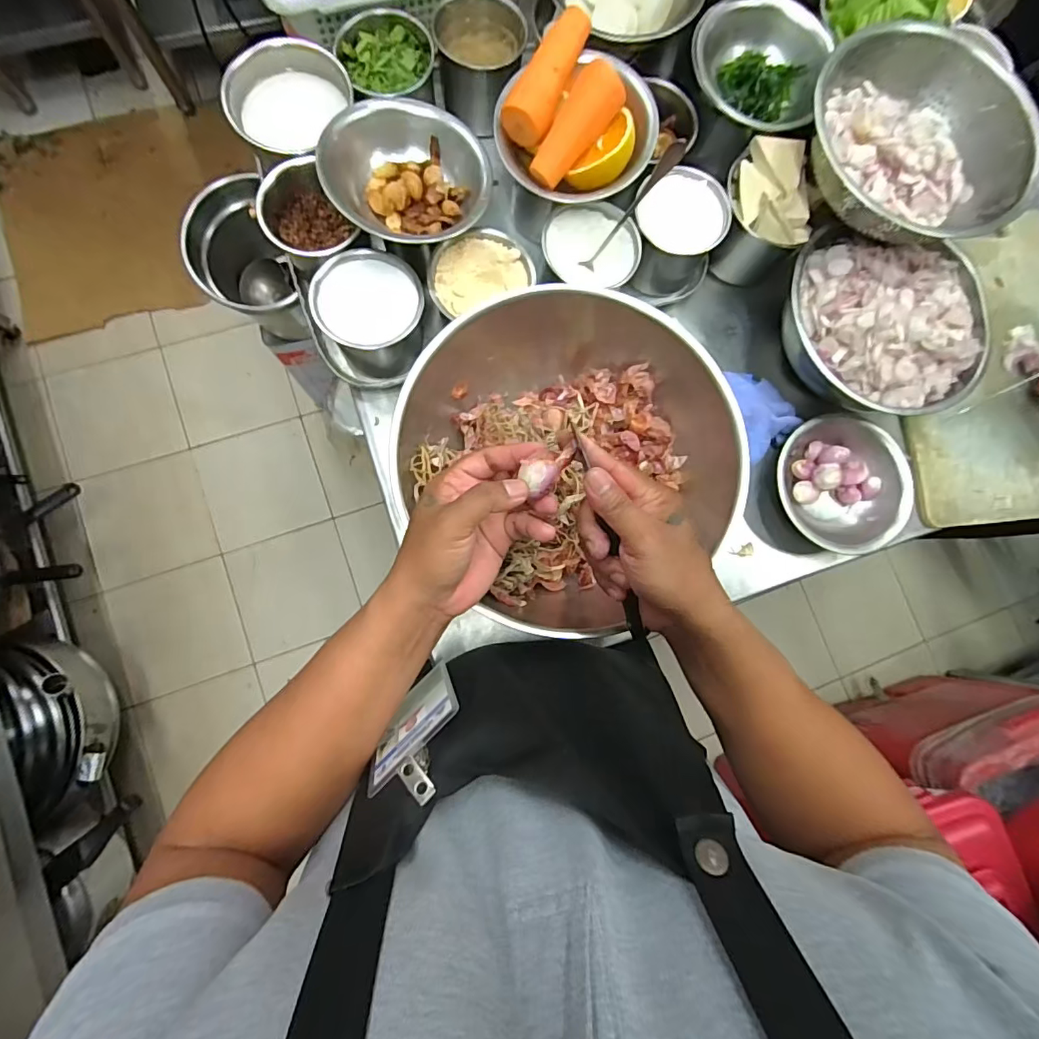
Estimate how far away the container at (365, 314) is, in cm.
49.9
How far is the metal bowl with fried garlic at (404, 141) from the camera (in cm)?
45.5
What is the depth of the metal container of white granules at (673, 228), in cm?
54.0
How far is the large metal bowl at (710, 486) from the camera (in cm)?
50.4
